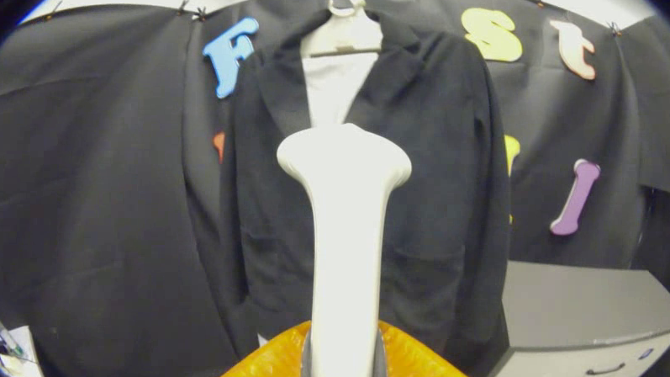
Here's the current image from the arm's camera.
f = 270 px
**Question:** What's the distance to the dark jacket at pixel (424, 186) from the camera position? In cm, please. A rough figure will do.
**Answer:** approximately 33 centimetres

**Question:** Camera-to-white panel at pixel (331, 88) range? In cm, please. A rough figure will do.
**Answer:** approximately 37 centimetres

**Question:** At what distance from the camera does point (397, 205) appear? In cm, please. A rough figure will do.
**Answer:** approximately 34 centimetres

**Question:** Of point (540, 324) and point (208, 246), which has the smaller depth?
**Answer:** point (540, 324)

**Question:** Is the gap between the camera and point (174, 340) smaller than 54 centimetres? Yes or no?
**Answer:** no

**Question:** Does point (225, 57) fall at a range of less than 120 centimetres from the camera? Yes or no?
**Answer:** yes

